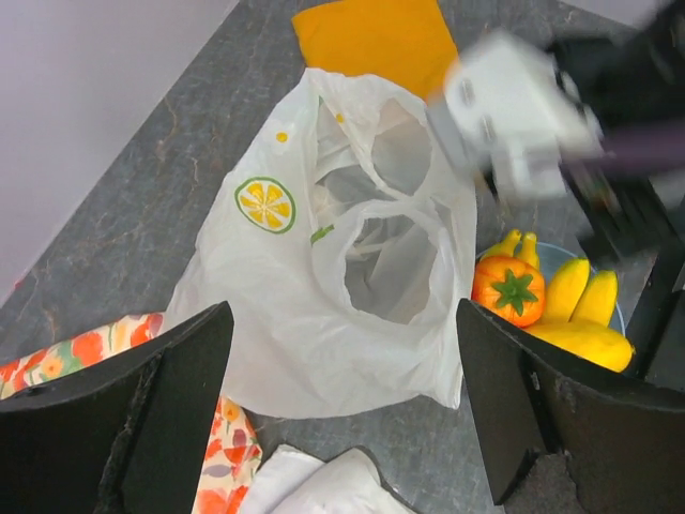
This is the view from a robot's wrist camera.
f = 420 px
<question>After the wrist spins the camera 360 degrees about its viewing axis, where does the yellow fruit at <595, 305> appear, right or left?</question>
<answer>Right</answer>
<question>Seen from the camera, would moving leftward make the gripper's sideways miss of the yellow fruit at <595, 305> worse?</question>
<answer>Yes</answer>
